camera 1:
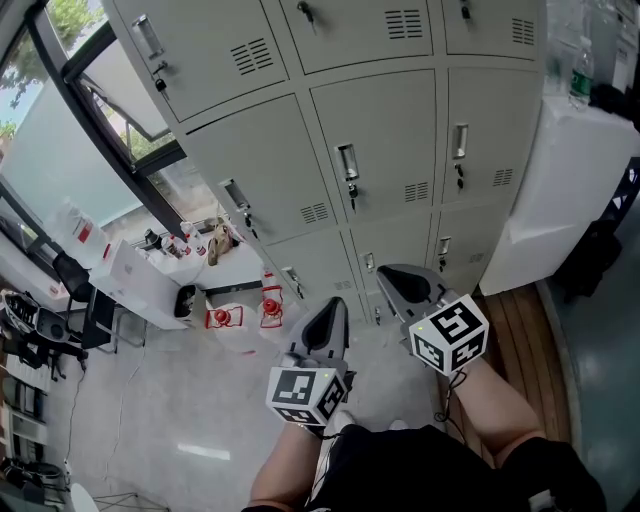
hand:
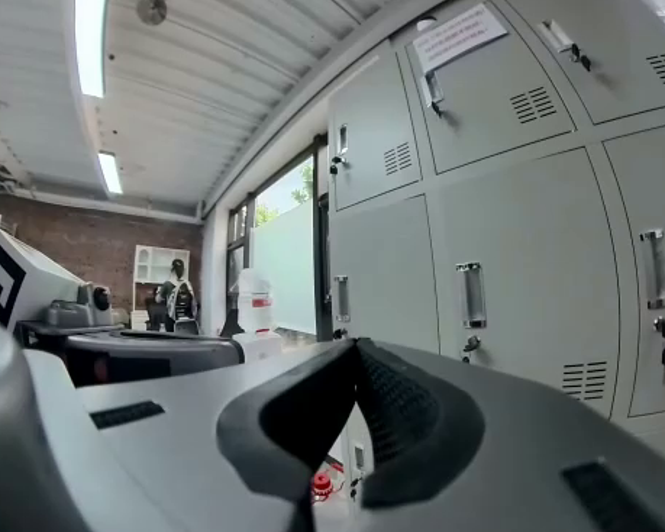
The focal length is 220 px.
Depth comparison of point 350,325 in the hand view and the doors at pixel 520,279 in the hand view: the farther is point 350,325 in the hand view.
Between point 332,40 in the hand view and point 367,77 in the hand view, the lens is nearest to point 367,77 in the hand view.
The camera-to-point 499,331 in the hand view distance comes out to 28.3 cm.
